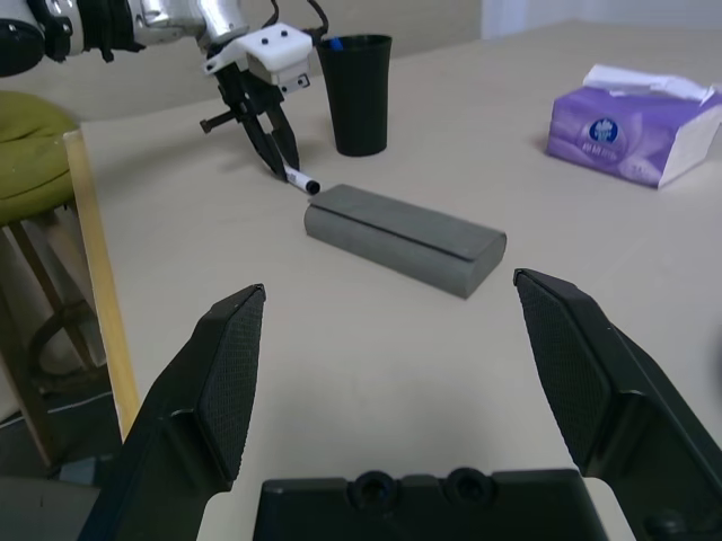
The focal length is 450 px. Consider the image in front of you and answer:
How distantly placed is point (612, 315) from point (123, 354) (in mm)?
320

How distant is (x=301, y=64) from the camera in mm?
389

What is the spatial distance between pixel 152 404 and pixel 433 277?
0.839ft

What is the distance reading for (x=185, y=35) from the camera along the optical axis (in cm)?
42.6

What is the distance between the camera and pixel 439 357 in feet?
0.879

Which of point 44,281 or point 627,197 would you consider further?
point 44,281

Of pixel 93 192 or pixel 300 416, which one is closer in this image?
pixel 300 416

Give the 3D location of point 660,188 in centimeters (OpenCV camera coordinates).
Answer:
(28.3, -7.5, 40.6)

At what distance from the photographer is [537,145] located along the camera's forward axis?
1.663 ft

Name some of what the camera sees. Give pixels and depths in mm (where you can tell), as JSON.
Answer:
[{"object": "cup", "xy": [358, 91], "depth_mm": 471}, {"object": "tissue box", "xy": [632, 123], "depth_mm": 394}, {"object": "glasses case", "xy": [404, 239]}]

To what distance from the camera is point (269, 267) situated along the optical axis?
35.8cm

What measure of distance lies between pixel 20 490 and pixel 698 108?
643 mm

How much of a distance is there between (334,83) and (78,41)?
0.237 metres

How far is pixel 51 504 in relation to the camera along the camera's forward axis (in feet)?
1.145

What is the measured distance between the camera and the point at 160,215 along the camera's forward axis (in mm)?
441

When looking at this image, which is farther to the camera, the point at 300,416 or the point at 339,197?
the point at 339,197

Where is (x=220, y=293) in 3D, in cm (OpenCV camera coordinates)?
(-10.1, 1.8, 33.5)

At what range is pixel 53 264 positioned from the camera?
1071mm
